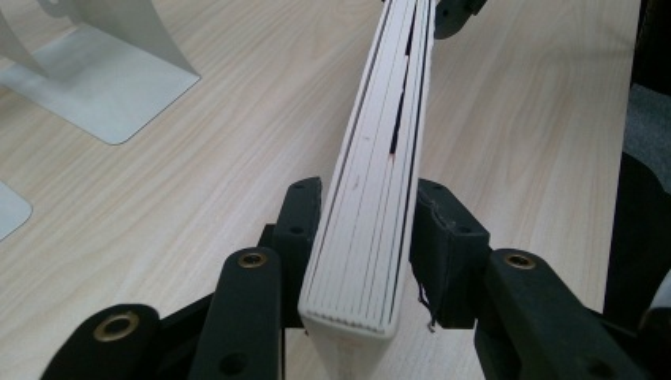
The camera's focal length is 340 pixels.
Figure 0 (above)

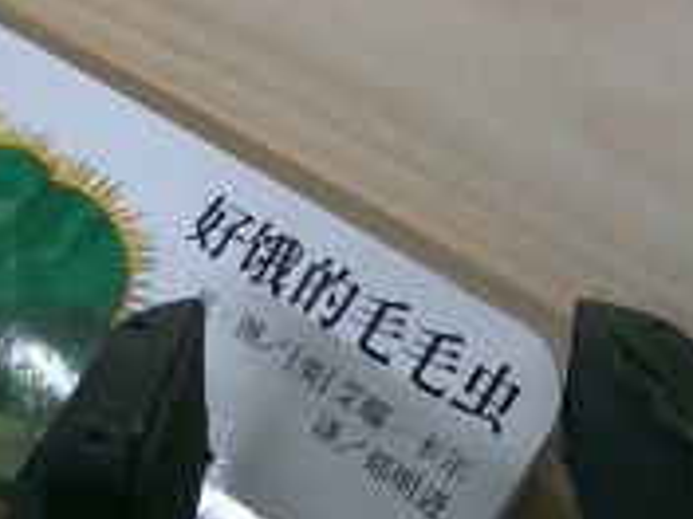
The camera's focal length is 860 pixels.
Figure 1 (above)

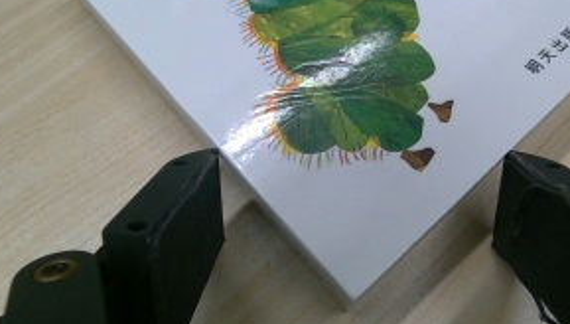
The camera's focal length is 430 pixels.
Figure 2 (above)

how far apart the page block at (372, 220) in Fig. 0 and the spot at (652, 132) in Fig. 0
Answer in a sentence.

Taking depth into account, the page block at (372, 220) in Fig. 0 and the spot at (652, 132) in Fig. 0 are 1.507m apart.

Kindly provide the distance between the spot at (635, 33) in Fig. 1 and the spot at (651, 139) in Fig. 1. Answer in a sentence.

A string stretched from the spot at (635, 33) in Fig. 1 to the spot at (651, 139) in Fig. 1 would measure 0.017m.

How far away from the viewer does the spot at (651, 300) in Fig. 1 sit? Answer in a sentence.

The estimated depth of the spot at (651, 300) in Fig. 1 from the camera is 0.126m.

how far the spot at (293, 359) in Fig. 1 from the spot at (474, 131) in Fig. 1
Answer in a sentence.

distance from the spot at (293, 359) in Fig. 1 to the spot at (474, 131) in Fig. 1 is roughly 0.046m

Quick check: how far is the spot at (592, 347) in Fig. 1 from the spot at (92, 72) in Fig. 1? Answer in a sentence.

Going straight from the spot at (592, 347) in Fig. 1 to the spot at (92, 72) in Fig. 1 covers 0.110m.

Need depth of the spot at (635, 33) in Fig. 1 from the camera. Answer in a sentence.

The z-distance from the camera to the spot at (635, 33) in Fig. 1 is 0.135m.

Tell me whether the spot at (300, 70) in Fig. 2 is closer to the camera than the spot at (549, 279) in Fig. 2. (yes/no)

No.

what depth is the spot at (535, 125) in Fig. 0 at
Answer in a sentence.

The z-distance from the camera to the spot at (535, 125) in Fig. 0 is 0.257m.

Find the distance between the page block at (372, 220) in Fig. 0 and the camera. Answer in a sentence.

The page block at (372, 220) in Fig. 0 has a depth from the camera of 0.080m.

